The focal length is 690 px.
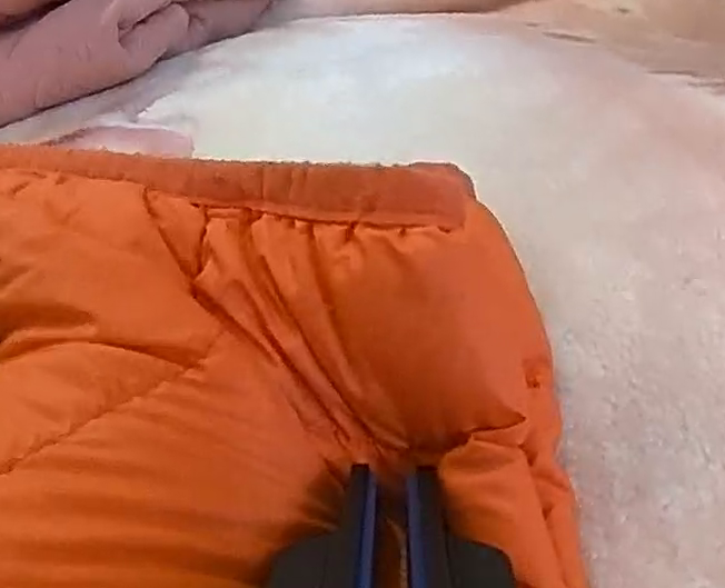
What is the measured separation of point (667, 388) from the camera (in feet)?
0.370

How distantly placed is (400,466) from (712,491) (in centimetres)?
5.2

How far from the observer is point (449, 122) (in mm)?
192

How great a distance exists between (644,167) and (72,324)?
5.32 inches

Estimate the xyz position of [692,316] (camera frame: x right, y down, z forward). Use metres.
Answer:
(0.065, 0.004, 0.123)

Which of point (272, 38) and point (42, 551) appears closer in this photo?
point (42, 551)

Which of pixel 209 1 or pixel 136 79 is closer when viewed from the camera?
pixel 136 79

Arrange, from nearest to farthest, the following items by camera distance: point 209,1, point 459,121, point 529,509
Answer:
point 529,509 < point 459,121 < point 209,1

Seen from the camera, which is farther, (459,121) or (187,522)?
(459,121)

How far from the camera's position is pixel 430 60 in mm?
235

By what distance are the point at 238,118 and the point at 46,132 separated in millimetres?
96

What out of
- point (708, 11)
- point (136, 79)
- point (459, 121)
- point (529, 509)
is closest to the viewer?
point (529, 509)

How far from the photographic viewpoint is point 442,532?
93mm

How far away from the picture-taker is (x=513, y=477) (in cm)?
10.2

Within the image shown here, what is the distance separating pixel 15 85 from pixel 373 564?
0.260m

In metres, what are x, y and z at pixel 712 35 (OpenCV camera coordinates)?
(0.222, -0.171, 0.376)

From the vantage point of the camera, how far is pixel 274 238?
11.5 cm

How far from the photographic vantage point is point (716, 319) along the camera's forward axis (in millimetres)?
121

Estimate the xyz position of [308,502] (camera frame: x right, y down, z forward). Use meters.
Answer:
(-0.008, 0.032, 0.100)

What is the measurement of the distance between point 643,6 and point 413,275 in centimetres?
39.2

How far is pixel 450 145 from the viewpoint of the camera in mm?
183

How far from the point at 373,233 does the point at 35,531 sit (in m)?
0.068

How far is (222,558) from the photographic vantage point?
3.44 inches
